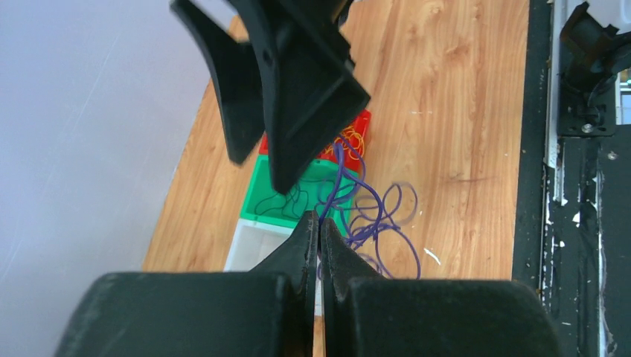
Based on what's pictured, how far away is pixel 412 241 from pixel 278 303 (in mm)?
516

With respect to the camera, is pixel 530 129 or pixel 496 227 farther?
pixel 530 129

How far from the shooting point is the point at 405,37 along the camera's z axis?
65.9cm

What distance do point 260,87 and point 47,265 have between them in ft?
1.827

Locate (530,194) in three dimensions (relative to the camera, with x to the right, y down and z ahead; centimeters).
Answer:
(32.1, 1.9, 48.7)

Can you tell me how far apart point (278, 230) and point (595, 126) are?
51.0cm

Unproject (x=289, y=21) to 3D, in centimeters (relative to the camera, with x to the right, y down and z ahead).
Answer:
(-1.6, -7.9, 15.7)

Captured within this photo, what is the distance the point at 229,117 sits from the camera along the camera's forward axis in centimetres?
23.7

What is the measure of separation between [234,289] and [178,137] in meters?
0.806

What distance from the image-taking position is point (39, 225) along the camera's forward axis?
0.523m

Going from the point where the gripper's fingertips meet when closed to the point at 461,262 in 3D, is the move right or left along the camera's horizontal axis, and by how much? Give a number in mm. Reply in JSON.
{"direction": "right", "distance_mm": 215}

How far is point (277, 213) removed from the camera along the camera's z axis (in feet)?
2.047

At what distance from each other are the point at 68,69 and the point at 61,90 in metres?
0.039

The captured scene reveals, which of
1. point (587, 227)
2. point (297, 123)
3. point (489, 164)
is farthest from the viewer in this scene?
point (489, 164)

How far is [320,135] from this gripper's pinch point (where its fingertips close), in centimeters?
6.7

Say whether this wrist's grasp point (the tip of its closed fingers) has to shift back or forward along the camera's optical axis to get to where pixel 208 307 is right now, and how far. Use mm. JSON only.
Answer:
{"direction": "back", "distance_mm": 117}

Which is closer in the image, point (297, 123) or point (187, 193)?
point (297, 123)

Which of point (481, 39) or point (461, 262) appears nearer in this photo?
point (461, 262)

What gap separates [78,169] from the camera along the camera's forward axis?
569mm

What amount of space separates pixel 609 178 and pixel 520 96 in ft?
0.593

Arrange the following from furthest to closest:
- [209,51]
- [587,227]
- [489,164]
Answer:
1. [489,164]
2. [587,227]
3. [209,51]

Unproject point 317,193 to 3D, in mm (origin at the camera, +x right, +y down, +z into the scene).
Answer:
(-7, 22, 608)

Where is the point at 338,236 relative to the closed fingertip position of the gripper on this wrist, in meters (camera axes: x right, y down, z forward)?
(0.007, 0.001, -0.036)

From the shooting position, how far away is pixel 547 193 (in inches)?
18.83

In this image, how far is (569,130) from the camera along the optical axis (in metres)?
0.489

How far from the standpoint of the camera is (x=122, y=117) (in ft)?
2.067

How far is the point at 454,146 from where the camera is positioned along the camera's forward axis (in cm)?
55.0
